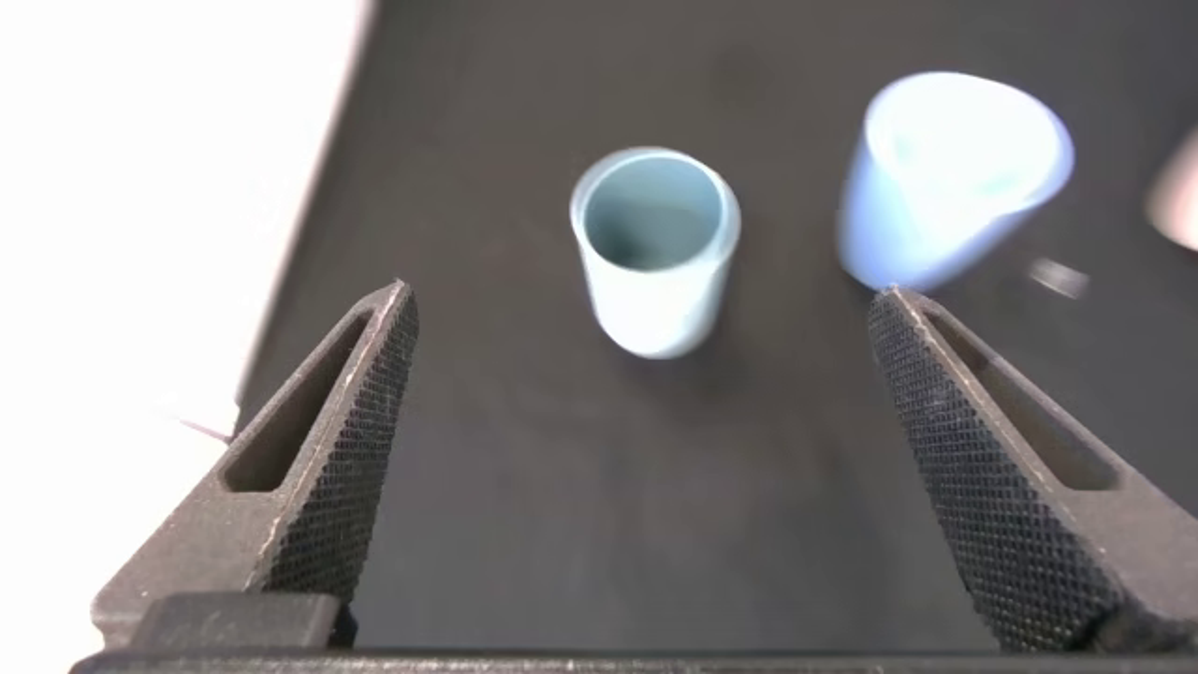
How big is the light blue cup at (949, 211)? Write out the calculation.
Actual size ~ 10.5 cm
Edge pixels: (931, 287), (983, 80)
Size in the image = sqrt((983 - 931)**2 + (287 - 80)**2) = 213 px
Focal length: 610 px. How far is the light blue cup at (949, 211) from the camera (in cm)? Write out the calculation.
Depth = focal length * actual size / size in the image = 610 * 10.5 / 213 = 30.1 cm
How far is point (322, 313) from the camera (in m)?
0.39
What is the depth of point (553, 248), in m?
0.39
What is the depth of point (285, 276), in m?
0.41
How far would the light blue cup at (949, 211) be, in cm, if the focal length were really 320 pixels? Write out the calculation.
Depth = focal length * actual size / size in the image = 320 * 10.5 / 213 = 15.8 cm
